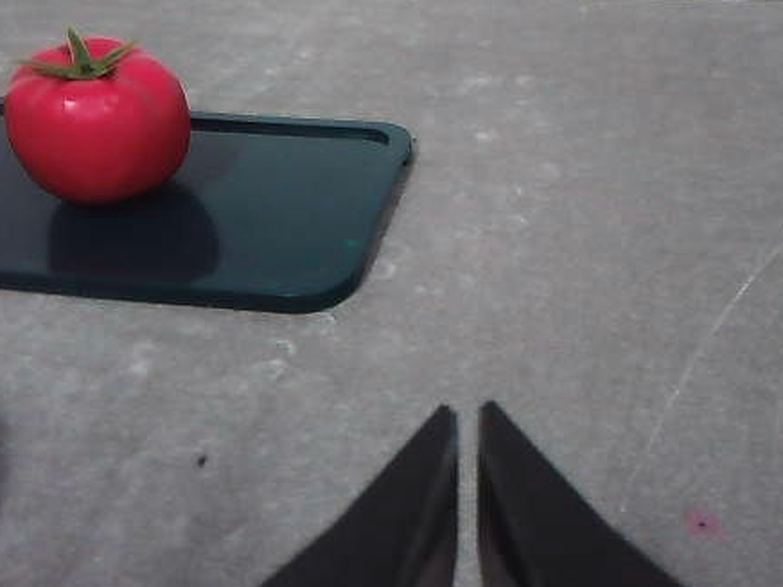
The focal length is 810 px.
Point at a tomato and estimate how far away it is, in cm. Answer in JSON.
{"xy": [96, 112], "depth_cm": 35.4}
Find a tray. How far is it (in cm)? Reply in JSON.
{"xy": [266, 221], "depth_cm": 37.9}
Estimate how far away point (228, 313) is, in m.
0.329
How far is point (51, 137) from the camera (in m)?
0.352
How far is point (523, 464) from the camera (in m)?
0.100
